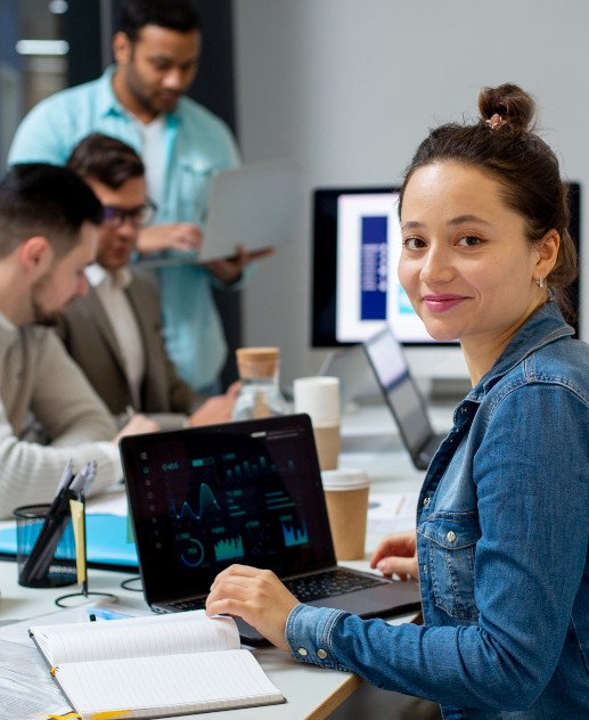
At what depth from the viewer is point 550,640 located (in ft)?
3.50

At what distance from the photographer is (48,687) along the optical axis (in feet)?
3.90

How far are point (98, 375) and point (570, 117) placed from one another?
1887 mm

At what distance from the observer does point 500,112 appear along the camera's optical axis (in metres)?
1.29

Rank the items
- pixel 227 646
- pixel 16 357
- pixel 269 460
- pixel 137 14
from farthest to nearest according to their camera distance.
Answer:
1. pixel 137 14
2. pixel 16 357
3. pixel 269 460
4. pixel 227 646

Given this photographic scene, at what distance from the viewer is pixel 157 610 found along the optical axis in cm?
141

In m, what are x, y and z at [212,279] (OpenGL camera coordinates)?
(-0.26, 0.25, -3.60)

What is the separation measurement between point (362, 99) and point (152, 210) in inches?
46.1

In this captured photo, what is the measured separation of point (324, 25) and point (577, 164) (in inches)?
39.7

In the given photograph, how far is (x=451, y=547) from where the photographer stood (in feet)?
3.88

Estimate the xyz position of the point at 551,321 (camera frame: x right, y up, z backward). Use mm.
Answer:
(271, 40, -1213)

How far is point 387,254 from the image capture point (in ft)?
9.56

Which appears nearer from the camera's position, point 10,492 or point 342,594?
point 342,594

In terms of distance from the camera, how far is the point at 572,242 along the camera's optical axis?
50.7 inches

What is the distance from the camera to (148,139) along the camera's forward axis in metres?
3.61

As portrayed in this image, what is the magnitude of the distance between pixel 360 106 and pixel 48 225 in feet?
6.27

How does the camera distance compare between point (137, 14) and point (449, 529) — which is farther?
point (137, 14)

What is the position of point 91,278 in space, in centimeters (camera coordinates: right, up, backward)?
(-55, 22, -310)

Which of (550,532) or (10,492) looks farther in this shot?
(10,492)

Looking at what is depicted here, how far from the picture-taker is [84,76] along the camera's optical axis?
13.8ft

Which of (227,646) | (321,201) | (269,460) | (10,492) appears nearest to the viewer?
(227,646)

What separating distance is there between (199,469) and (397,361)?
1.17 meters

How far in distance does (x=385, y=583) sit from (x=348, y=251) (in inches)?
59.6
